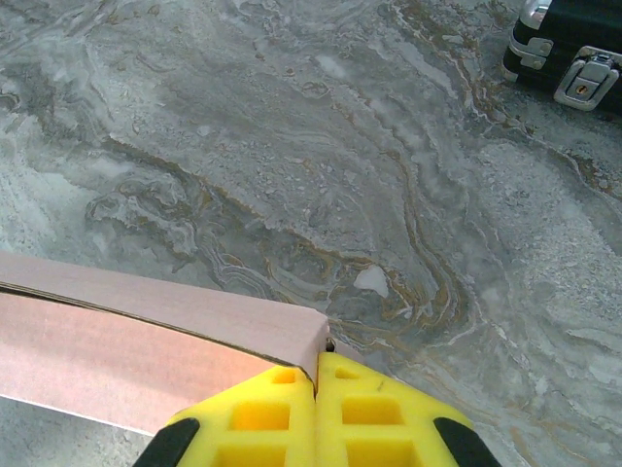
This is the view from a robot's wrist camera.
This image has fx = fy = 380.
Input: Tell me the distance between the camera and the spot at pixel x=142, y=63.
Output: 34.4 cm
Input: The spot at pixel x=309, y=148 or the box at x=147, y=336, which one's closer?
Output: the box at x=147, y=336
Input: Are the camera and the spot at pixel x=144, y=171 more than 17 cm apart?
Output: yep
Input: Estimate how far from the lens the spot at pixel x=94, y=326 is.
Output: 10.3 cm
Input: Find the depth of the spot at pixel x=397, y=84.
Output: 28.8 cm
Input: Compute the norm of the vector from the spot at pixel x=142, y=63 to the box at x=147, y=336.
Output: 32.5 cm
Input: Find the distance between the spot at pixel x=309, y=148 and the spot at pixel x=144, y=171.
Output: 13.2 cm
